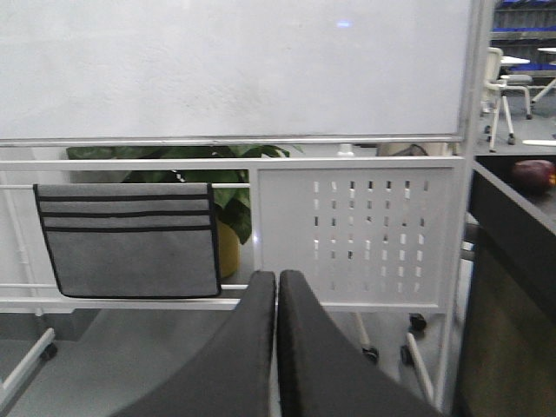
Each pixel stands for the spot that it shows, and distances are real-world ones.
Q: distance between point [137, 36] and point [146, 231]? A rough figure will do.

43 cm or so.

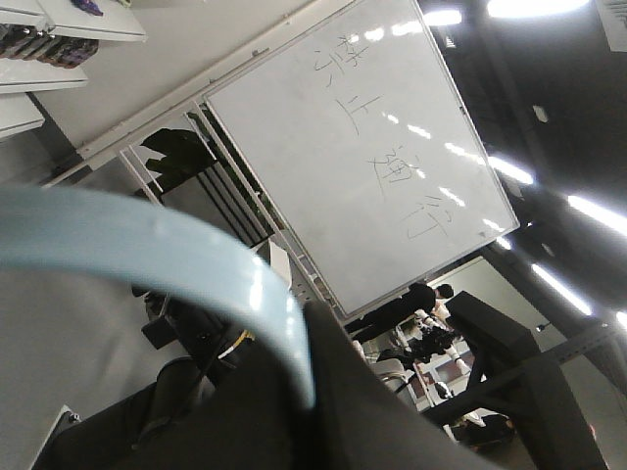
Q: distance between point [43, 258] and point [260, 214]? A rough figure will do.

205 cm or so.

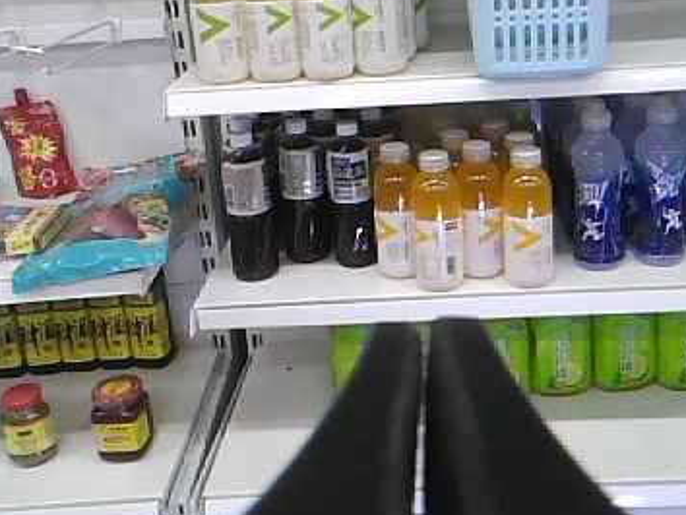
Q: distance between point [276, 97] and point [206, 353]? A rough figure will do.

65 cm or so.

